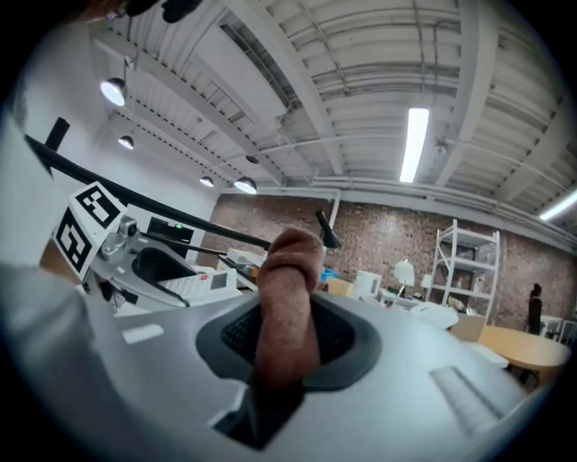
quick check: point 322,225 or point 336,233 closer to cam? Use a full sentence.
Looking at point 322,225 and point 336,233, what sits nearer the lens is point 322,225.
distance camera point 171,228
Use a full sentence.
In this image, the depth of point 171,228 is roughly 460 cm.
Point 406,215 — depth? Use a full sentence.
From where the picture was taken, point 406,215 is about 218 cm away.
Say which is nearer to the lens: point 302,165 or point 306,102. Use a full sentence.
When point 302,165 and point 306,102 are compared by distance to the camera, the closer is point 306,102.
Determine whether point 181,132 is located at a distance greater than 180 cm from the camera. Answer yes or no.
Yes
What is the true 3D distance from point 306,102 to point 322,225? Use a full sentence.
From point 306,102 to point 322,225 it is 167 cm.
